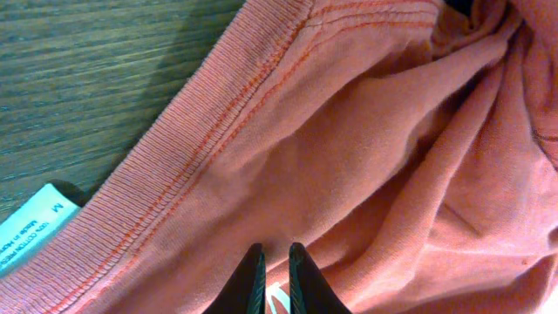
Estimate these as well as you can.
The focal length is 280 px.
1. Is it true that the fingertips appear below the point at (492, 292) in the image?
nope
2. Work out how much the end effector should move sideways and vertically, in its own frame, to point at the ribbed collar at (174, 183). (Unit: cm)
3.4 cm to the left; 2.3 cm up
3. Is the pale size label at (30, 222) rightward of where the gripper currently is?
nope
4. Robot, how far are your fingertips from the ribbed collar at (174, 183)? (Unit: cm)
4.2 cm
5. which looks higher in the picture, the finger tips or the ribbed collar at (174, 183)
the ribbed collar at (174, 183)
